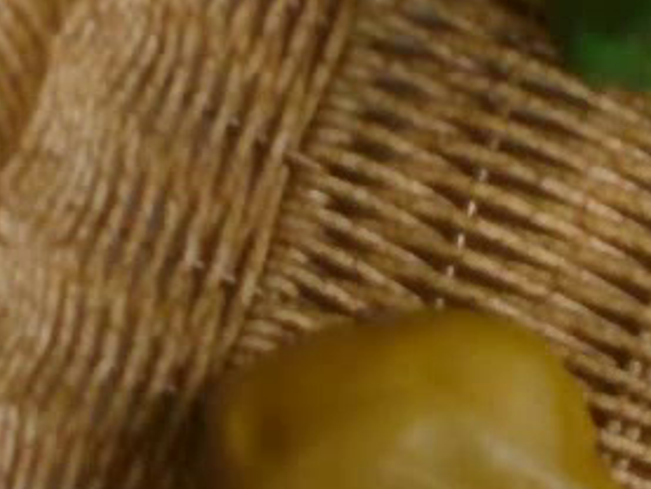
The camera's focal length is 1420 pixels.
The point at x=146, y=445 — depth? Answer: 20.6 cm
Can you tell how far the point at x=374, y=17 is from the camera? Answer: 21.9 cm
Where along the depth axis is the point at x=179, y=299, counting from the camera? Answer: 20.7 cm
